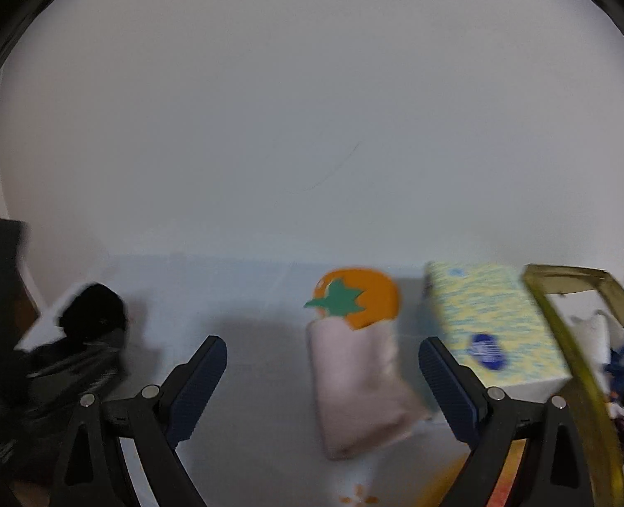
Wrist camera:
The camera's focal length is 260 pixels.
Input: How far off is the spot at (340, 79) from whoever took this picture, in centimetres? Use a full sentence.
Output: The range from the camera to the spot at (340, 79) is 19.7 centimetres.
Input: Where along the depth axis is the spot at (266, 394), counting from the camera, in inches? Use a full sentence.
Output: Relative to the camera, the spot at (266, 394) sits at a depth of 6.3 inches.
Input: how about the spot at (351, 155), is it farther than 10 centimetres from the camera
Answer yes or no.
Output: yes
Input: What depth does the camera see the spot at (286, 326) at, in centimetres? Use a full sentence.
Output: From where the picture was taken, the spot at (286, 326) is about 22.1 centimetres away.
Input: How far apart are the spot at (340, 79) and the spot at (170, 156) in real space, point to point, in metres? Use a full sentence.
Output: From the spot at (340, 79) to the spot at (170, 156) it is 0.210 metres.
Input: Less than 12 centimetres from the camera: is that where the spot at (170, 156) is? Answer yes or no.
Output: no
